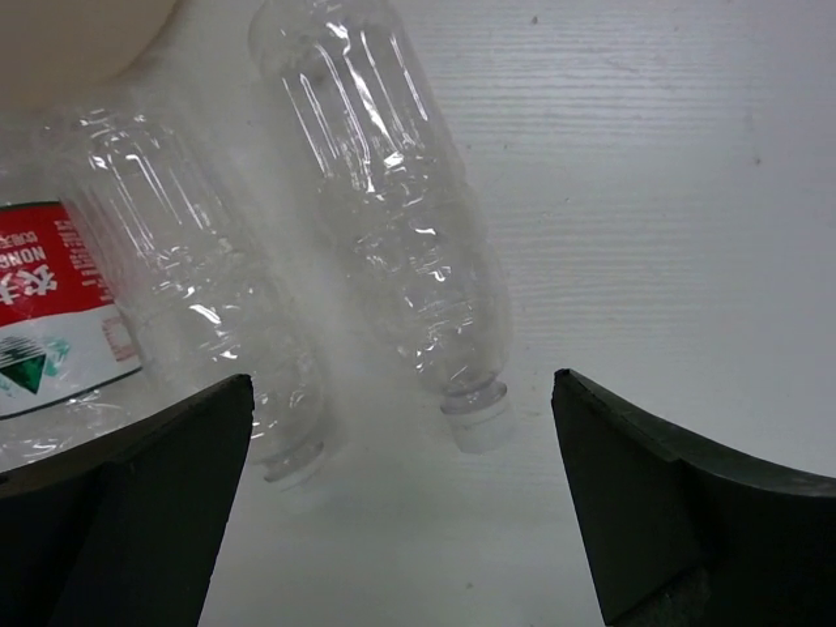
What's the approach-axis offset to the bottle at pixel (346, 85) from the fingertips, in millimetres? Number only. 166
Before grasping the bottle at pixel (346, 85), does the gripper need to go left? Yes.
